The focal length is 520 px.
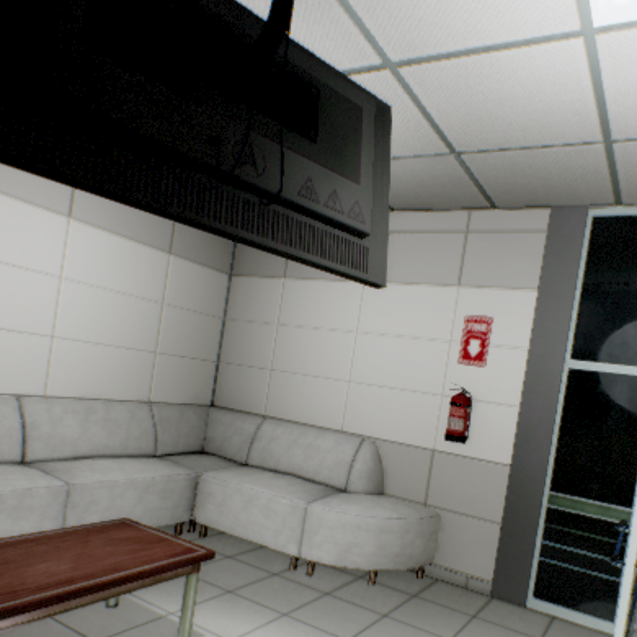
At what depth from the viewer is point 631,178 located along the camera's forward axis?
354 centimetres

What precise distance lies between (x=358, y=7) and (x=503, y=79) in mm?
827

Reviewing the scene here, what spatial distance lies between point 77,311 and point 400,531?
3.33 m

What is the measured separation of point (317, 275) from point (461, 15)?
3.31m

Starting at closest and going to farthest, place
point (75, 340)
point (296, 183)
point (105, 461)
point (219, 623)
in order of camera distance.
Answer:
point (296, 183) < point (219, 623) < point (105, 461) < point (75, 340)

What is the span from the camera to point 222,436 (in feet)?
18.3

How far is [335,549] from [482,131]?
3172mm

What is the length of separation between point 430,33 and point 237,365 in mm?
4115

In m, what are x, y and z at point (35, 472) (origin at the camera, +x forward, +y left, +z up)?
(3.99, 2.02, -1.15)

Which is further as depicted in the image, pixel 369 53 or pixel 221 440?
pixel 221 440

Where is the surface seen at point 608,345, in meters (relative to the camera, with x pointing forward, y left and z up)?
(3.87, -2.30, -0.21)

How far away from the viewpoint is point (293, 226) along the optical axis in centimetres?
211

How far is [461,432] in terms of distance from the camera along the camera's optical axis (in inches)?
167

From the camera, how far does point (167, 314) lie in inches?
222

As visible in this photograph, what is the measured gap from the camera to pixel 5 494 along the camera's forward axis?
3.56 meters

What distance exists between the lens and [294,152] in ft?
6.87

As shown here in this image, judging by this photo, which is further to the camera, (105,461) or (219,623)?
(105,461)

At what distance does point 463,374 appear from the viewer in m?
4.49

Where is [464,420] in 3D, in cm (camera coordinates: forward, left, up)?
(424, -125, -87)

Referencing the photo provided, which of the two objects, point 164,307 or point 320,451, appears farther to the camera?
point 164,307

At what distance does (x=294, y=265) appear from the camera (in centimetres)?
581

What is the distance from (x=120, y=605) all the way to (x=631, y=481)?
12.1 ft

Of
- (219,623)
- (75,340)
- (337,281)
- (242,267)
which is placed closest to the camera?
(219,623)
